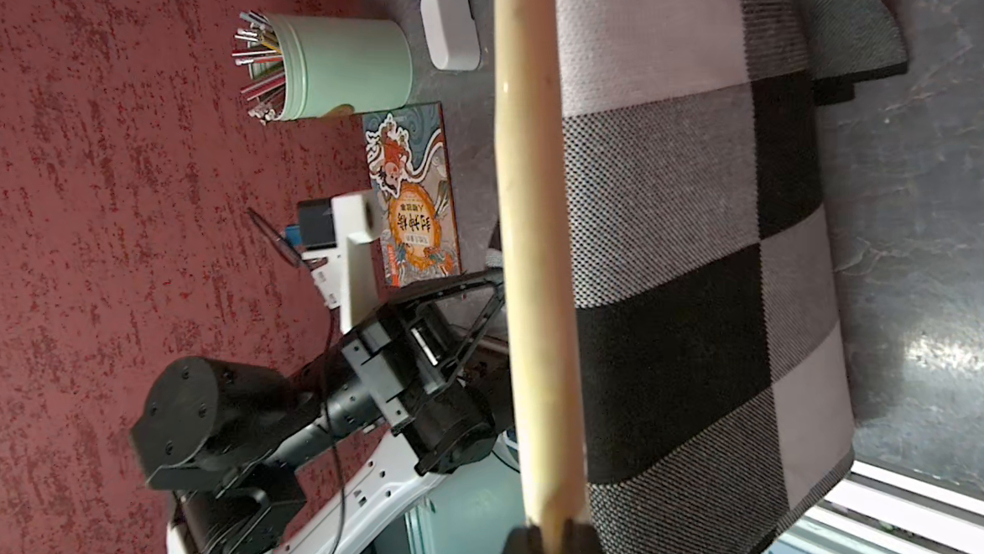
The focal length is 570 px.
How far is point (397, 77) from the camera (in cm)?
69.2
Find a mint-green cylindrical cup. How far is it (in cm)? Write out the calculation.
Pixel: (346, 60)
Edges: (284, 66), (410, 53)
Apparent size = sqrt((410 - 284)^2 + (66 - 53)^2) = 127 px
Physical size ≈ 14.9 cm
Distance from the camera = focal length * physical size / apparent size = 570 * 14.9 / 127 = 66.9 cm
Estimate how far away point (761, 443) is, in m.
0.300
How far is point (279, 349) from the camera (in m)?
0.782
